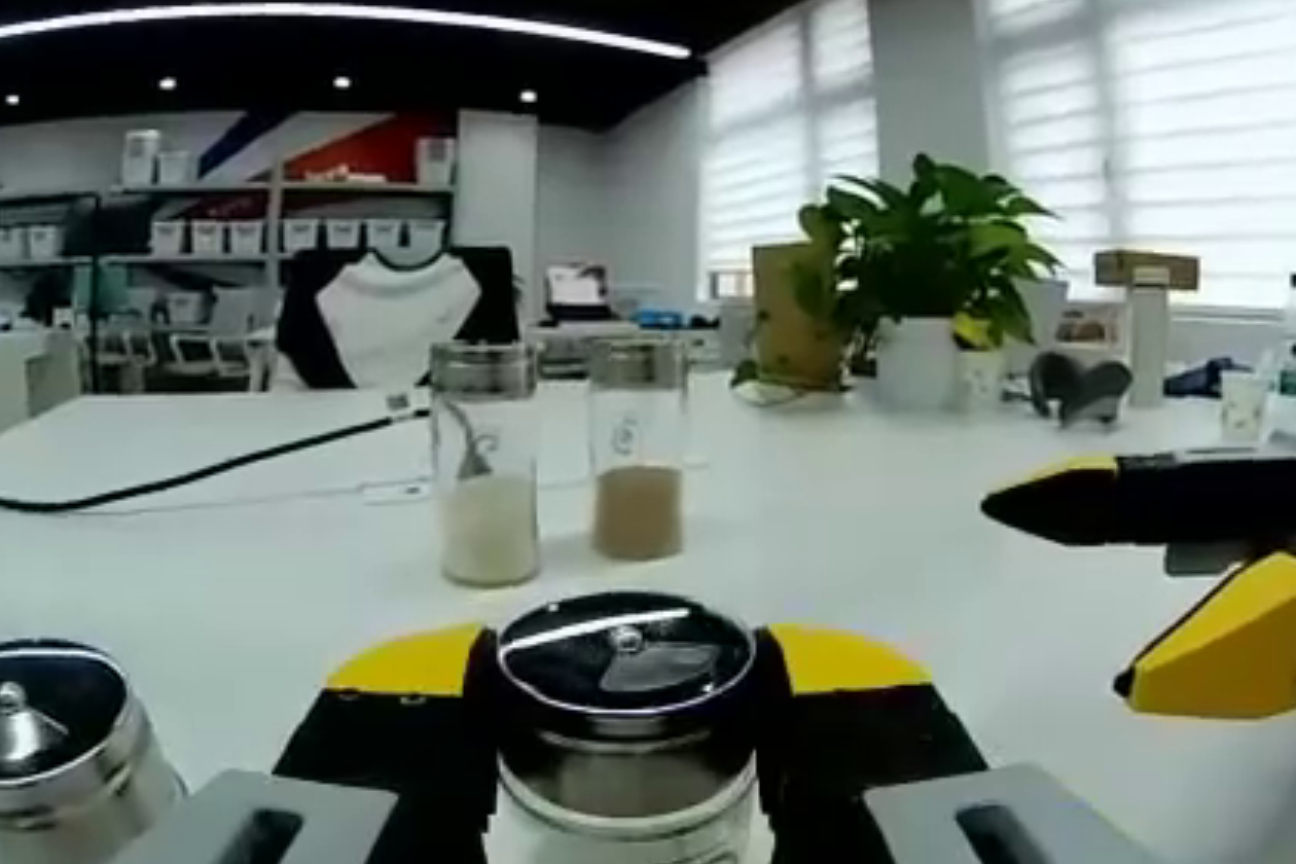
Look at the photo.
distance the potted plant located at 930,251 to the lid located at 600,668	32.8 inches
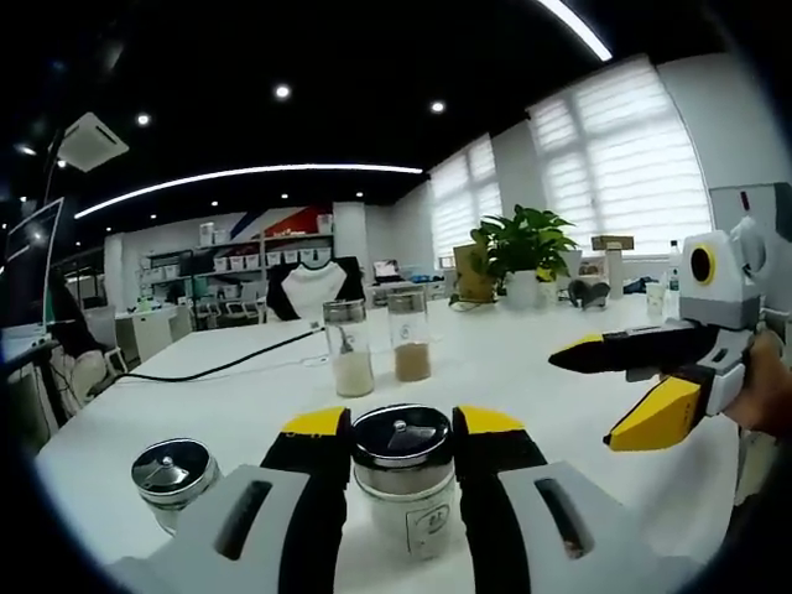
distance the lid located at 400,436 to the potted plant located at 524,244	32.8 inches
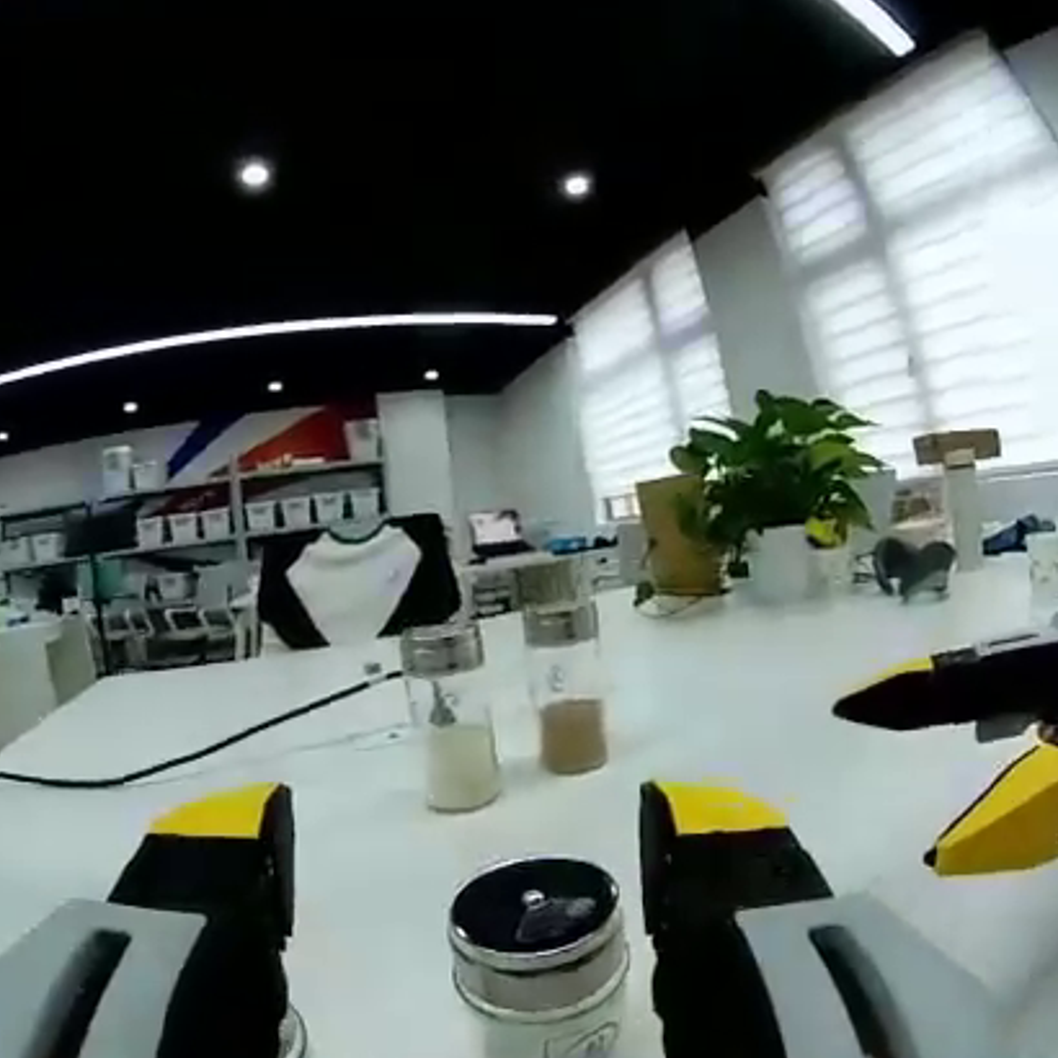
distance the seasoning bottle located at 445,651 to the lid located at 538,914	9.0 inches
